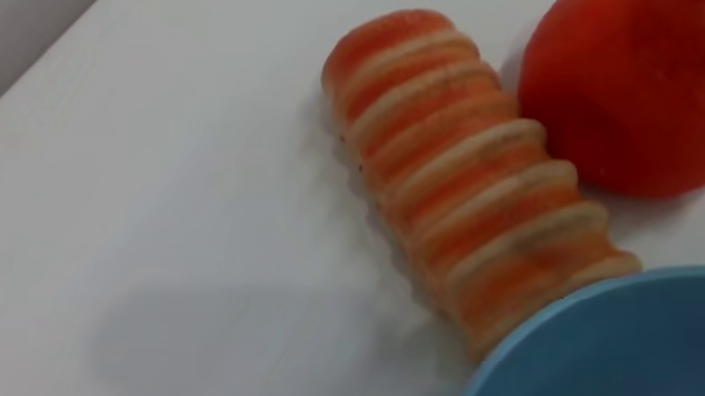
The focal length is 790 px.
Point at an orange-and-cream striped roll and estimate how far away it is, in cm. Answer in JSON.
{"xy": [469, 202], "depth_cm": 25.2}
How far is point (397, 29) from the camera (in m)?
0.284
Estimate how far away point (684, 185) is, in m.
0.271
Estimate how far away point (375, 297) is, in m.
0.279
